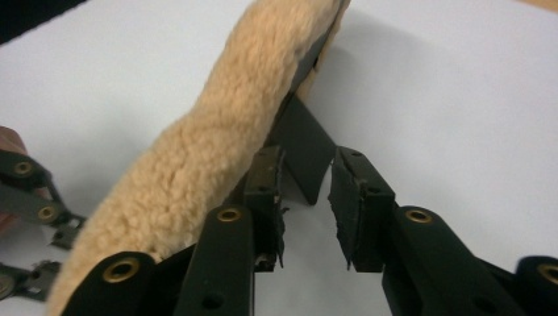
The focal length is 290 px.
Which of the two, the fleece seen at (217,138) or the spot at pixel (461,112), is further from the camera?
the spot at pixel (461,112)
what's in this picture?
a black robot gripper is over a white surface next to something covered in fluffy cream material, with part of another black mechanism at the left edge.
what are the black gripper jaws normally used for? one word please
grasping
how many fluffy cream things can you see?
there's one fluffy cream thing.
